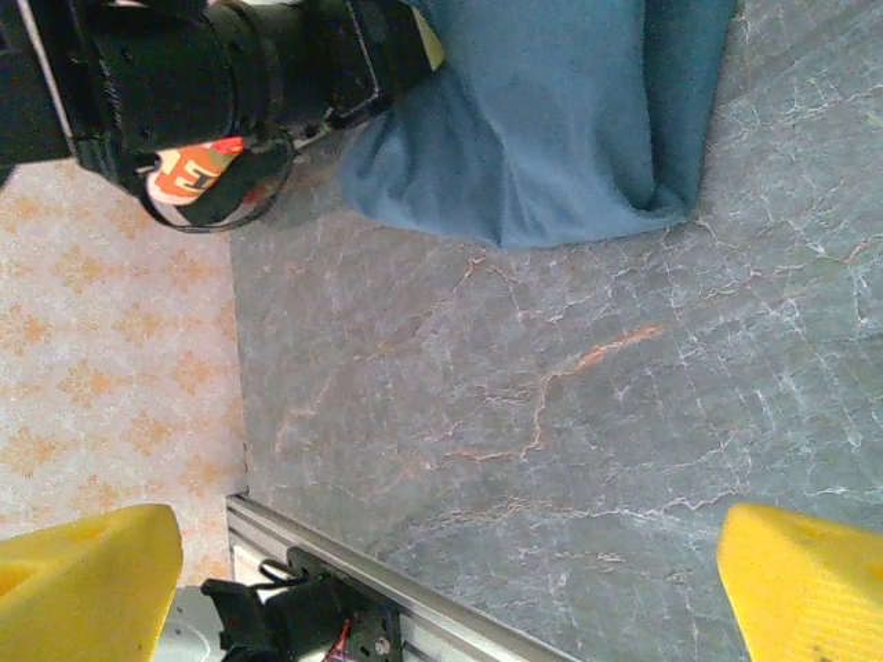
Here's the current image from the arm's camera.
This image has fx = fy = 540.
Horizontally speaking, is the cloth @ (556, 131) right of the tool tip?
yes
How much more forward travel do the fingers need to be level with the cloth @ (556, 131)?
Estimated 19.6 cm.
